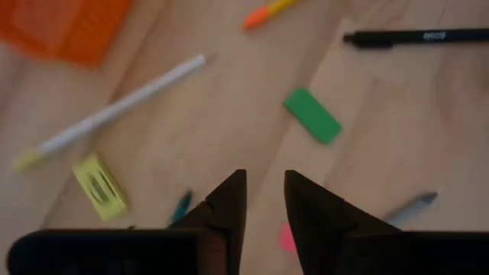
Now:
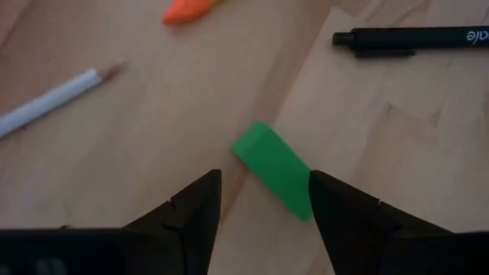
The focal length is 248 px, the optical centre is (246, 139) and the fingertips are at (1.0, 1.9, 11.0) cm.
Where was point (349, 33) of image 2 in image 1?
[354, 34]
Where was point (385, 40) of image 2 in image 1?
[376, 37]
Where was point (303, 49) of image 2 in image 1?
[325, 43]
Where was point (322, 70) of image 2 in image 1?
[337, 56]
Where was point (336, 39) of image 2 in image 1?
[346, 38]
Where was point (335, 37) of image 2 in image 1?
[344, 36]
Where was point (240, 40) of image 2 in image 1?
[287, 38]
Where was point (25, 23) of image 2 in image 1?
[157, 26]
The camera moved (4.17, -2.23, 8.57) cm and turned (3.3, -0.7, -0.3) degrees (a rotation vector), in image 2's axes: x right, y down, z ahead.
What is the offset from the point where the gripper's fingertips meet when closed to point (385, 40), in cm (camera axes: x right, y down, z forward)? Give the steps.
Match in image 1: (376, 37)
Lens distortion: small, but the parallax is too slight for a reliable depth
Depth: about 13.0 cm
Right of the camera: about 7.4 cm
Down from the camera: about -5.3 cm
Offset = (right, down, depth) - fingertips = (7.4, -5.3, 13.0) - (1.0, 1.9, 11.0) = (6.4, -7.2, 2.0) cm
Would the fingertips close on that exact spot? no
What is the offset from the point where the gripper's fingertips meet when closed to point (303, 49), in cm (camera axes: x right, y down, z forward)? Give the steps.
Match in image 1: (325, 43)
Lens distortion: small
Without the rotation = (325, 43) rotated by (-3.3, 0.7, 0.3) degrees = (327, 59)
Disparity in x = 327 - 303 = 24 px
Pixels from centre = 327 - 246 = 81 px
Depth = (focal length * move right - pixels from centre * move ahead) / disparity = (248 * 4.17 - 81 * 8.57) / 24 = (1034.16 - 694.17) / 24 = 339.99 / 24 = 14.2 cm
Right of the camera = (x - centre x) * depth / focal length = (303 - 246) * 14.2 / 248 = 3.3 cm
Down from the camera = (y - centre y) * depth / focal length = (49 - 139) * 14.2 / 248 = -5.2 cm
Offset = (right, down, depth) - fingertips = (3.3, -5.2, 14.2) - (1.0, 1.9, 11.0) = (2.3, -7.1, 3.2) cm
Would the fingertips close on that exact spot? no
